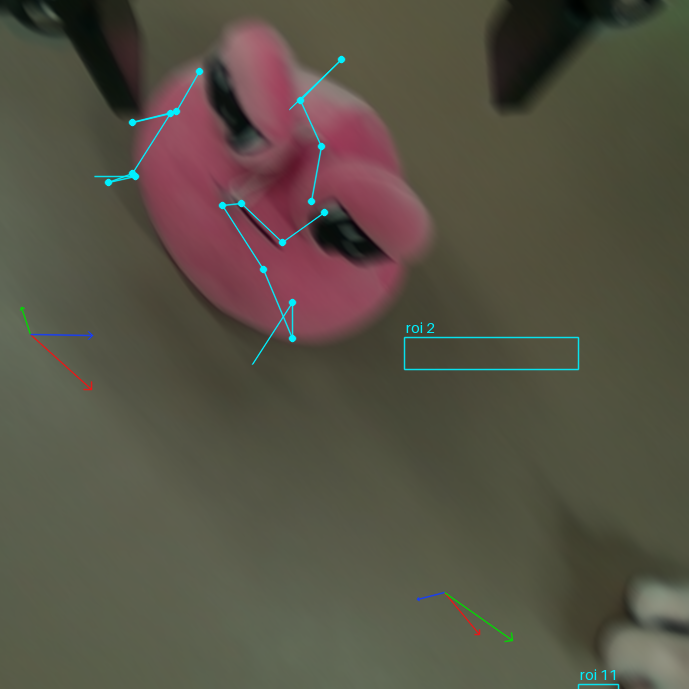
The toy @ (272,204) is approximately 18.3 centimetres in width.
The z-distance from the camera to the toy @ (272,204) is 29.7 centimetres.
